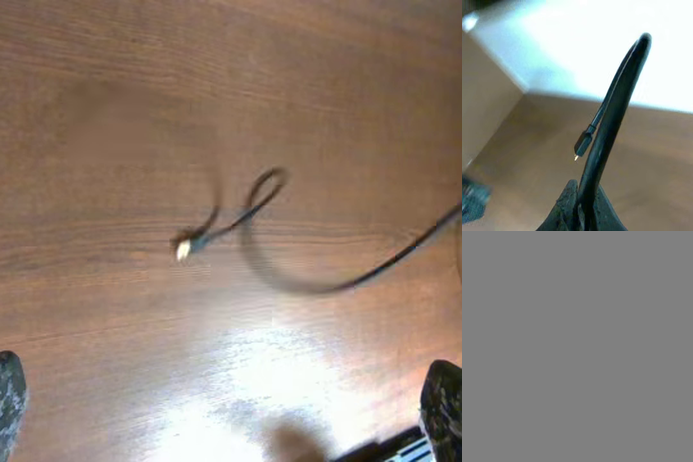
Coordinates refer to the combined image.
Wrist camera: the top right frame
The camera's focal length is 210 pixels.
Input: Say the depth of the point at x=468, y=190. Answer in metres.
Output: 0.299m.
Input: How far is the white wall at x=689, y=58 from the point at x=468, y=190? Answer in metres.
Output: 0.472m.
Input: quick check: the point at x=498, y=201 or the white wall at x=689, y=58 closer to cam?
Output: The white wall at x=689, y=58.
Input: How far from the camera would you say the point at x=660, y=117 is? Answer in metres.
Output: 0.598m.
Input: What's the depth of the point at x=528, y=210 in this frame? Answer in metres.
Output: 0.619m.
